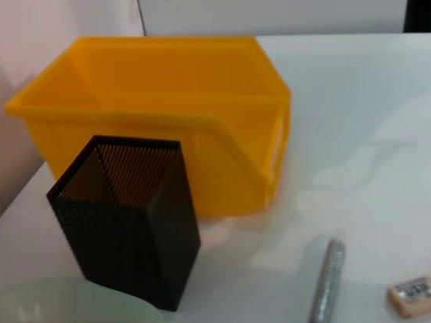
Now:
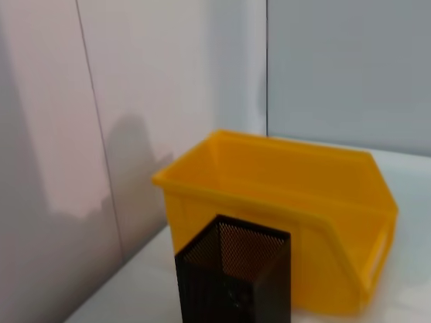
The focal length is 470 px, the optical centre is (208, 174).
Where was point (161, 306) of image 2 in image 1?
[55, 249]
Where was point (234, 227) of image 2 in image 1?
[115, 147]
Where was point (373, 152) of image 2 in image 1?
[259, 37]
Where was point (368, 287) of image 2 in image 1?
[271, 180]
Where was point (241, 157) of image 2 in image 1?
[113, 64]
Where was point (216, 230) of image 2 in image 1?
[96, 154]
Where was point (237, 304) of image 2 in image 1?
[132, 233]
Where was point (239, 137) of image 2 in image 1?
[106, 40]
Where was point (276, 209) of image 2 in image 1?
[159, 116]
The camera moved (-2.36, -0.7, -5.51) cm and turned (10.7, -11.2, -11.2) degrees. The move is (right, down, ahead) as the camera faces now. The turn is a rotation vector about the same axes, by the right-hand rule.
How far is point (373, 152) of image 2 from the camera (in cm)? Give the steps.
Same point in image 1: (259, 37)
Lens distortion: small
Corrected for the turn = (259, 37) rotated by (-10.7, 11.2, 11.2) degrees = (369, 146)
Parallax in y = 146 - 152 = -6 px, too small to triangulate
Depth by eye ≈ 76.4 cm
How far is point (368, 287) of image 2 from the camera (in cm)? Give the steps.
Same point in image 1: (271, 180)
Lens distortion: small
Corrected for the turn = (271, 180) rotated by (-10.7, 11.2, 11.2) degrees = (359, 294)
Parallax in x = 359 - 368 = -9 px, too small to triangulate
Depth by eye ≈ 41.7 cm
